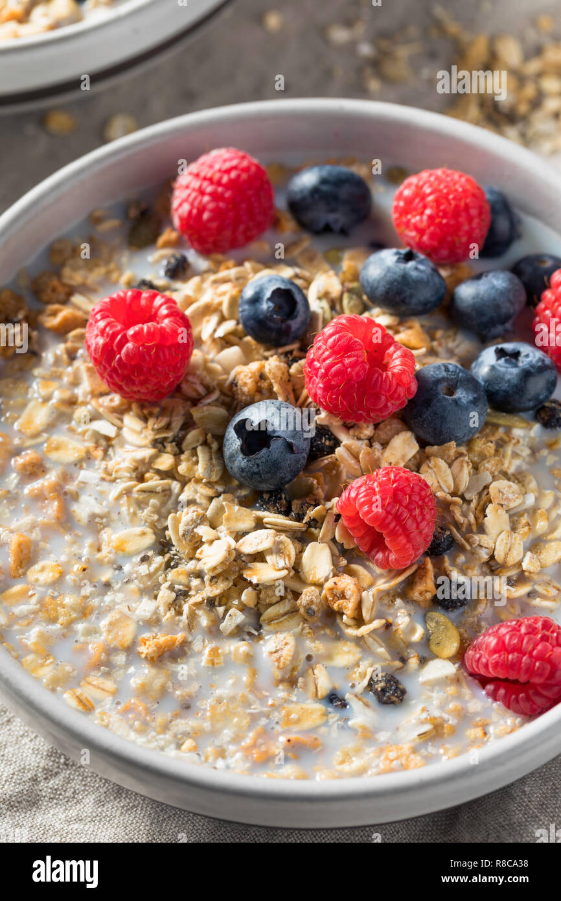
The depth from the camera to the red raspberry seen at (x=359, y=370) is 23.2 cm.
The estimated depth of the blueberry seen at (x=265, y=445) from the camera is 23.5 cm.
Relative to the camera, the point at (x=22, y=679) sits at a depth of 22.4 cm.
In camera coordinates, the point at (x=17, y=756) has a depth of 25.0 cm.
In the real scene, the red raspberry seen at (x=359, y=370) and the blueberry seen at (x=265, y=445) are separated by 2.2 cm, point to point.
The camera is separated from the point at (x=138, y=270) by 27.1 cm.
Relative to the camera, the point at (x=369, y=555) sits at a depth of 23.6 cm.
